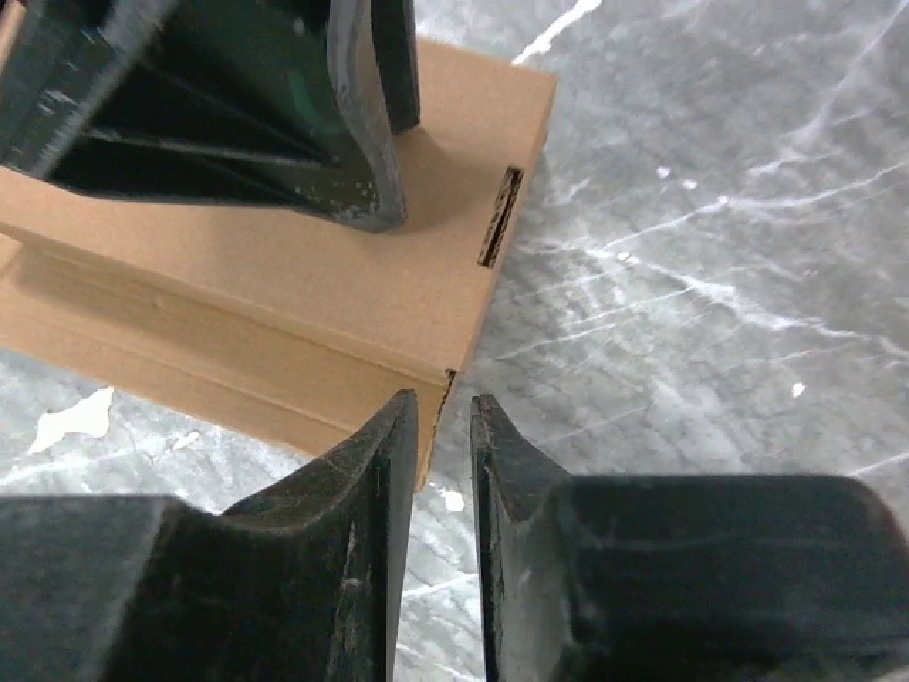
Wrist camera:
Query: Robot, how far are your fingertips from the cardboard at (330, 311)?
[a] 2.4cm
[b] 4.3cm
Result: [b] 4.3cm
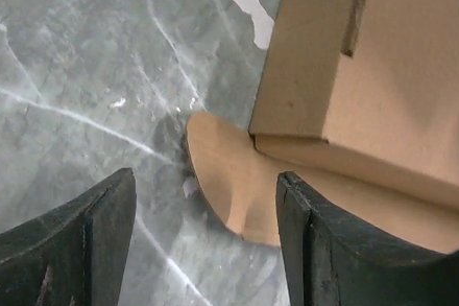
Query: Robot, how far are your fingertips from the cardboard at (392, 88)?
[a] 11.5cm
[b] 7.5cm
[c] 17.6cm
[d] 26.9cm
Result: [b] 7.5cm
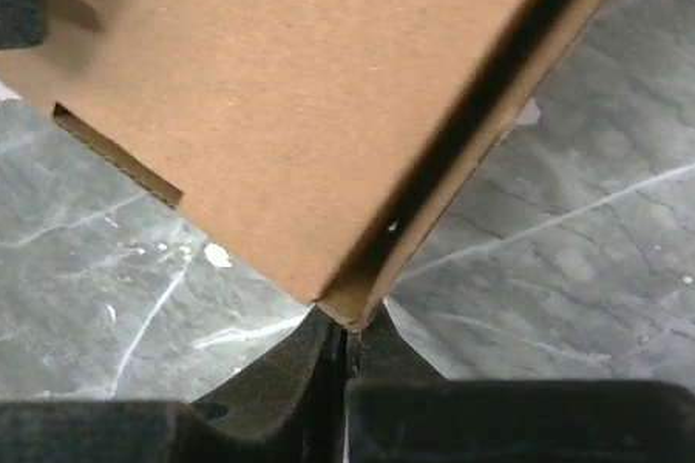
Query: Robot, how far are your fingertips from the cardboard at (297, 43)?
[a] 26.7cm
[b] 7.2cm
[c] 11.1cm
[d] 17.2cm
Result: [b] 7.2cm
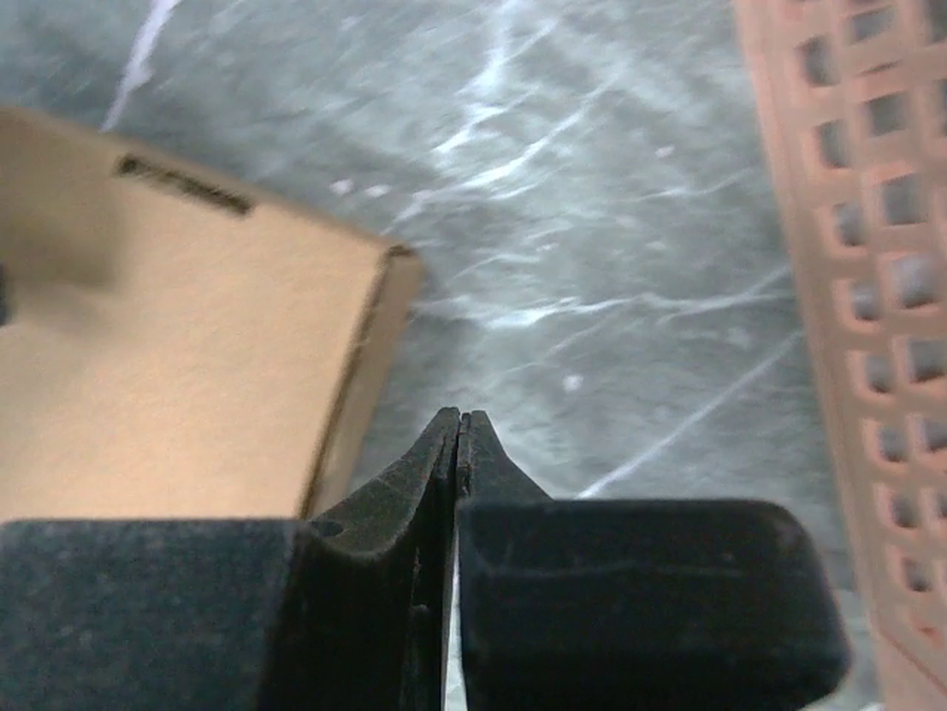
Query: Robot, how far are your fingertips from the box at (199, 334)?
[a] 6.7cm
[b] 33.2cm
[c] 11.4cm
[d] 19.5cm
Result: [a] 6.7cm
